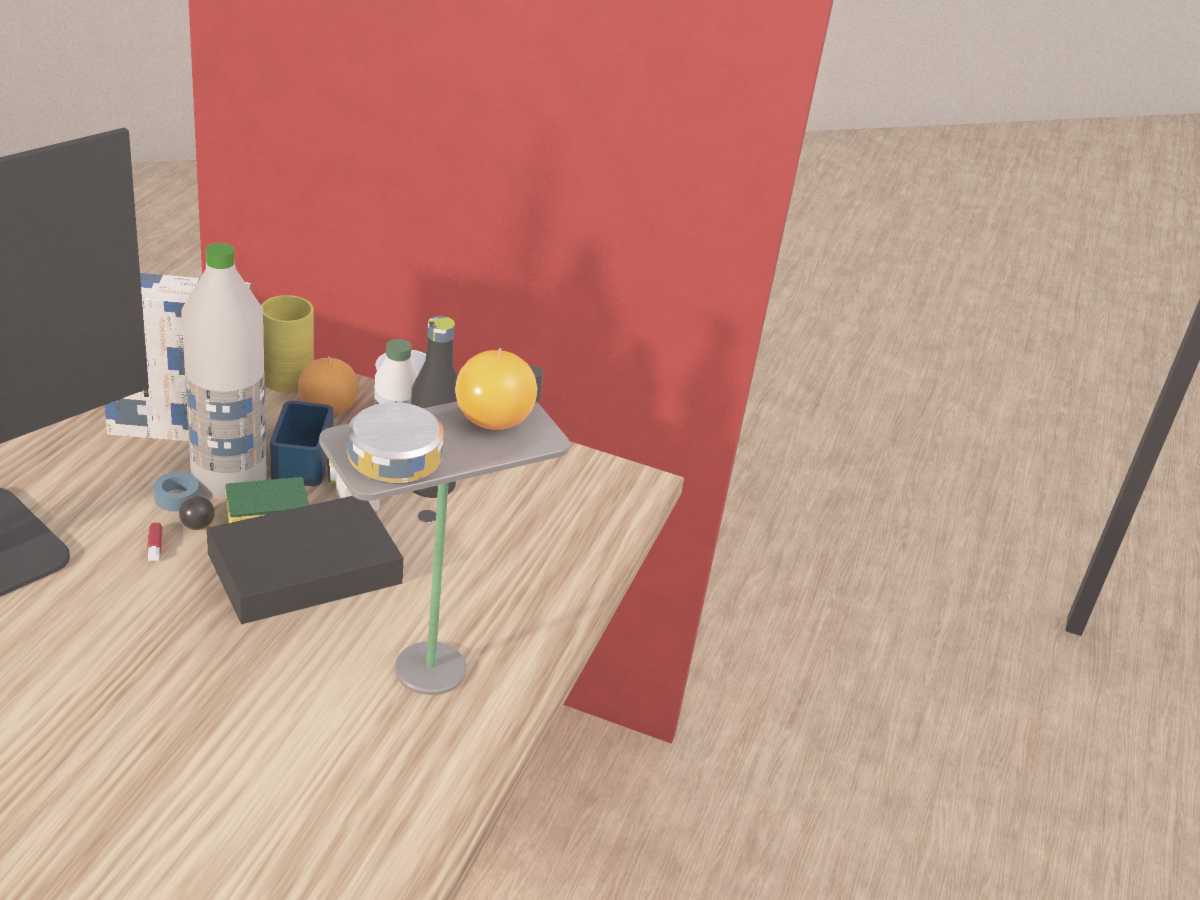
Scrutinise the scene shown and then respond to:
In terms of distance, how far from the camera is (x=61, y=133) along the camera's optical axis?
394.3 cm

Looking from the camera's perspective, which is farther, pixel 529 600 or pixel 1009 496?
pixel 1009 496

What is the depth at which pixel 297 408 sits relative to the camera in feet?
5.895

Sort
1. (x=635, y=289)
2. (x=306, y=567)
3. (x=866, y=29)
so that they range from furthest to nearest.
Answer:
(x=866, y=29) → (x=635, y=289) → (x=306, y=567)

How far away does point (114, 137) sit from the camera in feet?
4.795

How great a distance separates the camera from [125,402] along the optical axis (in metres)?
1.759

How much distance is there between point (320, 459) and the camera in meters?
1.737

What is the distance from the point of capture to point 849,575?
296.8 centimetres

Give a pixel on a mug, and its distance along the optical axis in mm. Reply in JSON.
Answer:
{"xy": [286, 341], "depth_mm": 1857}

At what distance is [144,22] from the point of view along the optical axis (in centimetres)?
384.6

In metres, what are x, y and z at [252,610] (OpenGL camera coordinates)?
(-0.371, -0.171, -1.545)

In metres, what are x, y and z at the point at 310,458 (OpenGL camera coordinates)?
(-0.345, -0.010, -1.728)

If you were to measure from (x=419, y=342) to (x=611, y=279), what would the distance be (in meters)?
0.359

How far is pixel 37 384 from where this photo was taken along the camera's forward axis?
154.0 centimetres

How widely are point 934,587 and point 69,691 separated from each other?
6.395 feet

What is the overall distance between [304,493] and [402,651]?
261 millimetres

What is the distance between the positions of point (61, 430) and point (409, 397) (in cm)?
43.3

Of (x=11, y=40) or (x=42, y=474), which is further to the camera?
(x=11, y=40)
